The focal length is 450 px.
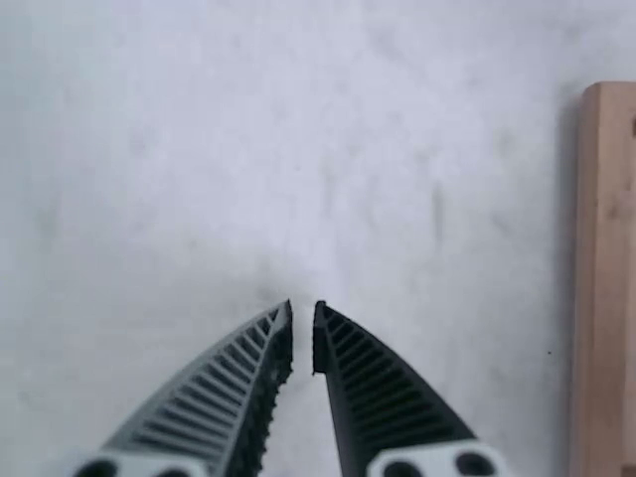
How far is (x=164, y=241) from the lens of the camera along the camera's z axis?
0.430 feet

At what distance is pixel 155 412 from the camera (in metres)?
0.086

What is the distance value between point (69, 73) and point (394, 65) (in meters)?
0.093

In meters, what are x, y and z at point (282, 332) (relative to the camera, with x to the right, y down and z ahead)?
(-0.009, 0.023, 0.113)

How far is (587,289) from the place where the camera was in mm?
125

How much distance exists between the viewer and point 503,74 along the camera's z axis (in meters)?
0.128

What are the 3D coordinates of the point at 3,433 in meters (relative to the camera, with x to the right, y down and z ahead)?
(-0.095, 0.058, 0.134)

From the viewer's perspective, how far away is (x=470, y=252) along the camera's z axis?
0.427 ft

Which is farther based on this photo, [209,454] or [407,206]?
[407,206]

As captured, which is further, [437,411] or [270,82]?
[270,82]

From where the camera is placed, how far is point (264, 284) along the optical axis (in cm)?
13.1

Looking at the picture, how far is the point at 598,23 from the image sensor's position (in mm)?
127

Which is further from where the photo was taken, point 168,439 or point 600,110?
point 600,110

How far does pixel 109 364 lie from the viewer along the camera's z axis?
133mm

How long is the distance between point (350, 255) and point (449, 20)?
0.238ft

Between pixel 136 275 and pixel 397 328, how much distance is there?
3.07 inches

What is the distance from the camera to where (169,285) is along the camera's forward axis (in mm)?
131

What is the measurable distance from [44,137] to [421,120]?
109mm

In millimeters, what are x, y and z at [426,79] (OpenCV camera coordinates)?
(31, -46, 128)

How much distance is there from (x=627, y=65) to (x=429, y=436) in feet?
0.390
